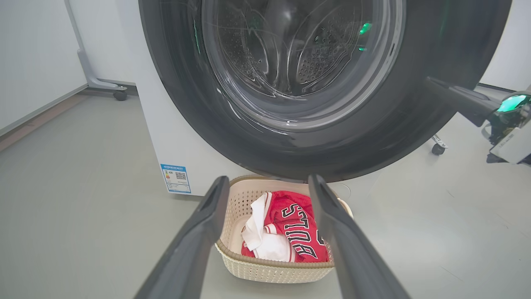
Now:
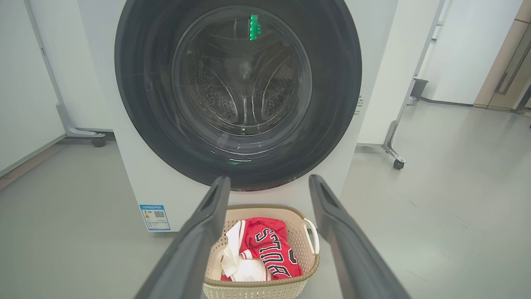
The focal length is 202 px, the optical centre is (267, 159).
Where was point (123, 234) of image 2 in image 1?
[144, 192]
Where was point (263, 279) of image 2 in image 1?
[286, 257]
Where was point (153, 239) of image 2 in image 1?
[173, 201]
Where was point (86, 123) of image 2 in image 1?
[108, 75]
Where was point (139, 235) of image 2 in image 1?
[159, 195]
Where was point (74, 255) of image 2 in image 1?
[93, 209]
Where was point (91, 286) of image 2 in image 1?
[111, 242]
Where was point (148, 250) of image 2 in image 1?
[168, 211]
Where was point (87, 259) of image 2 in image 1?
[107, 215]
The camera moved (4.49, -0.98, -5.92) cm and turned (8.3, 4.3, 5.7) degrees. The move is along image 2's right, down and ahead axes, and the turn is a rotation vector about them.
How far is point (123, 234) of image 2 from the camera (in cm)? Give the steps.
Same point in image 1: (144, 192)
Lens distortion: small
With the camera's turn undone = (144, 192) rotated by (-8.3, -4.3, -5.7) degrees = (122, 240)
Shift in y = 240 - 234 = 6 px, too small to triangulate
Estimated depth ≈ 56.8 cm
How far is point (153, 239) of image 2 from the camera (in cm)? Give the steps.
Same point in image 1: (173, 201)
Lens distortion: small
With the camera's turn undone = (173, 201) rotated by (-8.3, -4.3, -5.7) degrees = (156, 246)
Shift in y = 246 - 239 = 7 px, too small to triangulate
Estimated depth ≈ 57.5 cm
